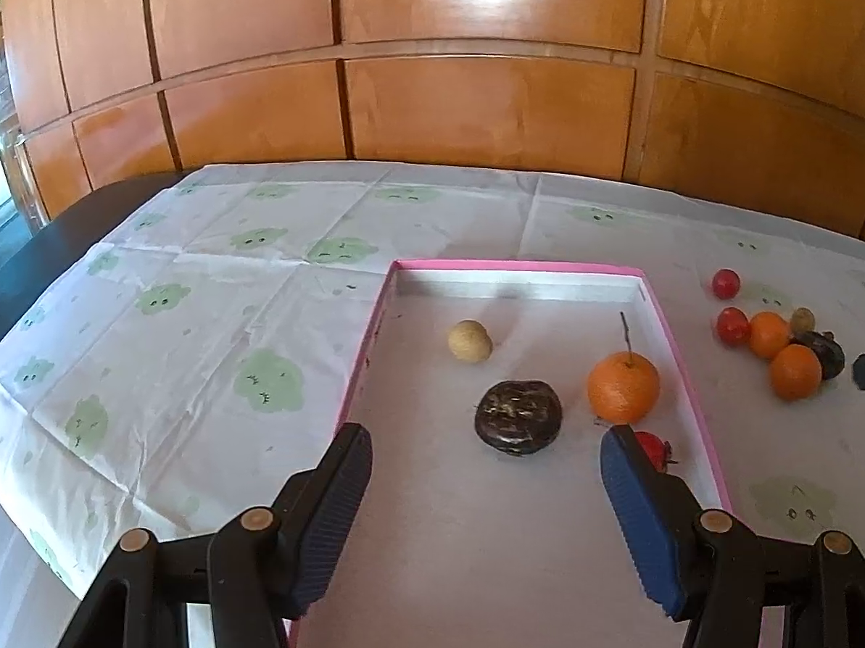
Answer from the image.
<question>Find a pink-rimmed tray and give the pixel. Return JSON.</question>
<answer>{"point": [401, 271]}</answer>
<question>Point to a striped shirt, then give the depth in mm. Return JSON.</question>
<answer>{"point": null, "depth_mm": null}</answer>
<question>How far into the scene is the dark fruit located at (519, 416), counting from the camera (mm)? Return JSON.</question>
<answer>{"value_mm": 220}</answer>
